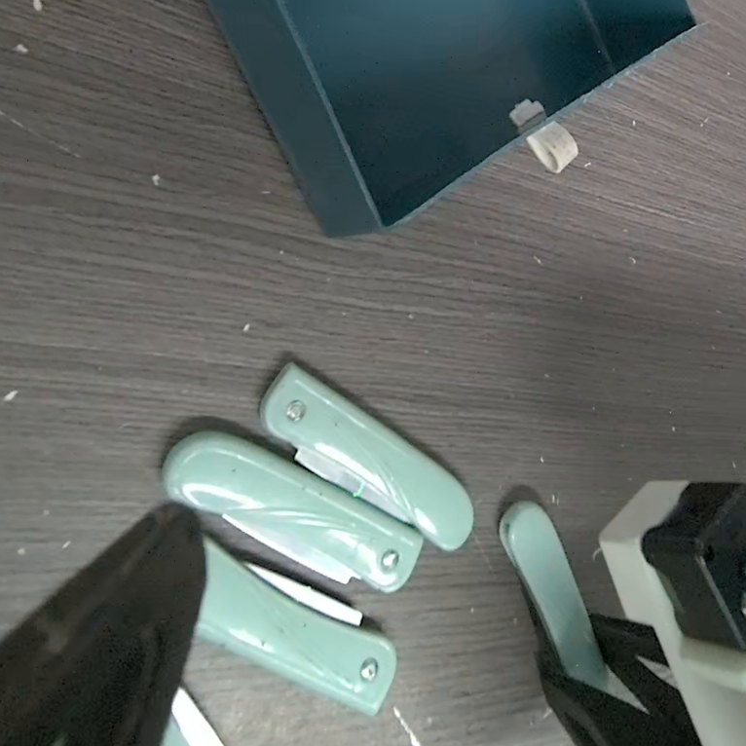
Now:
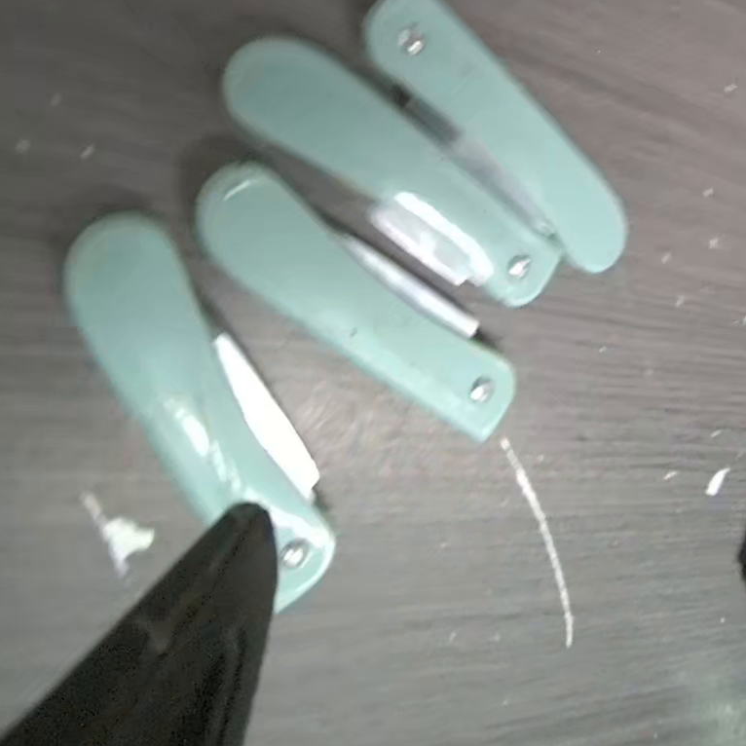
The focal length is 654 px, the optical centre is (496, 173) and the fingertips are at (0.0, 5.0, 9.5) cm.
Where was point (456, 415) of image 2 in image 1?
[350, 696]
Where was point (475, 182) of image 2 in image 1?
[350, 502]
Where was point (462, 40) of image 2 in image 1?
[331, 401]
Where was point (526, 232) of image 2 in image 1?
[392, 530]
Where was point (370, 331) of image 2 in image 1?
[276, 638]
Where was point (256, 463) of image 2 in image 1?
out of view
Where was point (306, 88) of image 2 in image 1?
[220, 465]
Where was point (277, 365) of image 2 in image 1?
[204, 683]
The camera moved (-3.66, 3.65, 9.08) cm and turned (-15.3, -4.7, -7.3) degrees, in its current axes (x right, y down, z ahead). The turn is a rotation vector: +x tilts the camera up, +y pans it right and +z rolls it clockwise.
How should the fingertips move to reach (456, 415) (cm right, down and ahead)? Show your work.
Match in image 1: (350, 696)
Lens distortion: small
With the camera's turn undone = (350, 696) rotated by (15.3, 4.7, 7.3) degrees = (378, 435)
Shift in x = 378 − 456 = -78 px
Pixels from centre = 378 − 496 = -118 px
Depth = (focal length × move right − pixels from centre × move ahead) / shift = (654 × (-3.66) − (-118) × 9.08) / (-78) = (-2393.64 − (-1071.44)) / (-78) = -1322.2 / (-78) = 17.0 cm
Right of the camera ≈ -1.0 cm
Down from the camera ≈ 5.9 cm
From the fingertips = (right, down, depth) − fingertips = (-1.0, 5.9, 17.0) − (0.0, 5.0, 9.5) = (-1.0, 0.9, 7.5) cm
Would closing now pinch that exact spot? no
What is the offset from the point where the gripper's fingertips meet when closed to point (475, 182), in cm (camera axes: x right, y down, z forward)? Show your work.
Match in image 1: (350, 502)
Lens distortion: small, but non-square pixels can throw off triangulation
Estimated depth ≈ 17.2 cm
Right of the camera = (x − centre x) × depth / focal length = (475 − 496) × 17.2 / 654 = -0.6 cm
Down from the camera = (y − centre y) × depth / focal length = (182 − 173) × 17.2 / 654 = 0.2 cm
From the fingertips = (right, down, depth) − fingertips = (-0.6, 0.2, 17.2) − (0.0, 5.0, 9.5) = (-0.6, -4.8, 7.7) cm
Would closing now pinch that exact spot? no
